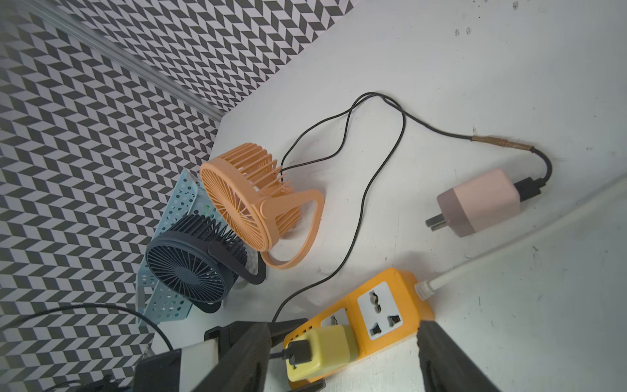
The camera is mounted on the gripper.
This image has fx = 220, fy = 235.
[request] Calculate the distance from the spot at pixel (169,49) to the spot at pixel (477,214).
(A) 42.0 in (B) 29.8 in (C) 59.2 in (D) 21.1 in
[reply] B
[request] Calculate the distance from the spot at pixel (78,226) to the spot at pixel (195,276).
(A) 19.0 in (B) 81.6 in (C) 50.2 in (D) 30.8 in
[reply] A
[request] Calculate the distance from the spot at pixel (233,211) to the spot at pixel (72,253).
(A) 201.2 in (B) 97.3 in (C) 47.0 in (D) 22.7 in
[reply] D
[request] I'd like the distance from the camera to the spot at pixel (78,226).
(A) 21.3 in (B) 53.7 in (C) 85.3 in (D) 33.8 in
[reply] A
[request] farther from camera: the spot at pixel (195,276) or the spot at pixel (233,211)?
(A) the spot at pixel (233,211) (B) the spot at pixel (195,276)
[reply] B
